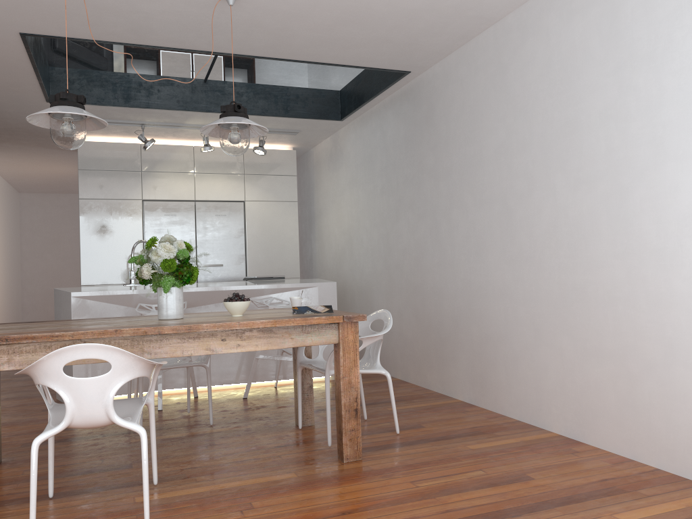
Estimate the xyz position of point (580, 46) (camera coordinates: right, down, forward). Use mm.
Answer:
(1229, -1112, 3136)

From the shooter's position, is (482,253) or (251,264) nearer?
(482,253)

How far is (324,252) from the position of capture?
23.3ft

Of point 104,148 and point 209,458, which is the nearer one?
point 209,458

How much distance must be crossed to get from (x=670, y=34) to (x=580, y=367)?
1.67 metres

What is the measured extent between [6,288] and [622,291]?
8.67 meters

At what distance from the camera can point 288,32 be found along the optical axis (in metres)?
3.86

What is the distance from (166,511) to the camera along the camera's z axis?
2435 mm

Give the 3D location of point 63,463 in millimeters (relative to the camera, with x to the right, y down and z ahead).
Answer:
(-1473, 1064, 3121)

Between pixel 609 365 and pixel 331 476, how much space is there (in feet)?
4.87

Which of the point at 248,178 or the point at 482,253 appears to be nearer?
the point at 482,253

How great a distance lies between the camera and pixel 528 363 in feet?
11.8

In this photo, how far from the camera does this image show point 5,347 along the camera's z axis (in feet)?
8.15

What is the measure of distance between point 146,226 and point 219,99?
1.77 metres

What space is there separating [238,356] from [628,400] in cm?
310

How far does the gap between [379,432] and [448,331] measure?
120 centimetres

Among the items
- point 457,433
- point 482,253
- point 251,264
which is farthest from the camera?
point 251,264

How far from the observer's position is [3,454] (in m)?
3.33

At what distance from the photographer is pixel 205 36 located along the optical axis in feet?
12.7

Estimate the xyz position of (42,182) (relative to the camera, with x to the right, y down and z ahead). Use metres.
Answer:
(-4.70, -1.19, 9.26)

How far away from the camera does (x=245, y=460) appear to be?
121 inches

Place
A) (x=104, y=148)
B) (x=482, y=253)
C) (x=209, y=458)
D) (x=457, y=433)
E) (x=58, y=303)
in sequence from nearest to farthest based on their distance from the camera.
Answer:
1. (x=209, y=458)
2. (x=457, y=433)
3. (x=482, y=253)
4. (x=58, y=303)
5. (x=104, y=148)

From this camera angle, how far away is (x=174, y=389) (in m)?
4.92
